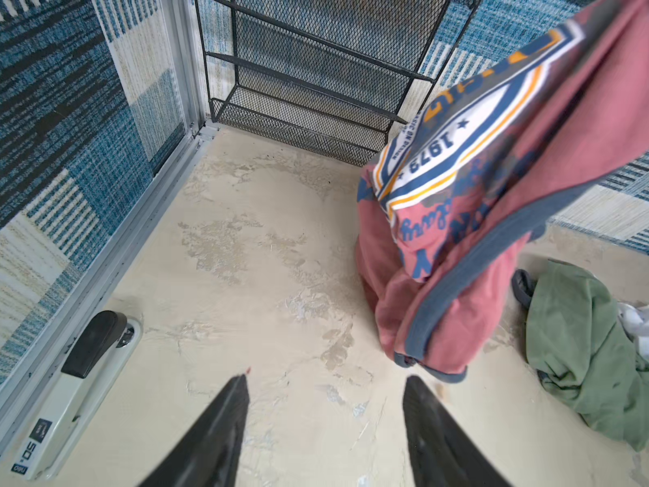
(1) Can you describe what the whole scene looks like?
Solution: A reddish garment with printed lettering hangs over a worn, pale surface, with a green cloth lying to the right and a stapler at the lower left. A black wire mesh organizer stands at the back, and blue and white patterned material surrounds the area. Two dark gripper fingers reach in from the bottom edge.
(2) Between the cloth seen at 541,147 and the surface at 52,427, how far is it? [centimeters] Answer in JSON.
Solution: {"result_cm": 46.5}
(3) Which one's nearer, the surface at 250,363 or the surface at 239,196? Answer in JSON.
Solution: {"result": "surface at 250,363"}
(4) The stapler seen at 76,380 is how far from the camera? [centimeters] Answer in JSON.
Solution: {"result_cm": 28.2}
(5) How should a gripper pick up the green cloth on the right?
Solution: Pinch a raised fold and lift gently.
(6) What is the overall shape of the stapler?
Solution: It is long and narrow, with a rounded end.
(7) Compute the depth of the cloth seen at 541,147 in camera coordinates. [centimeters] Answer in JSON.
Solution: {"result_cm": 17.3}
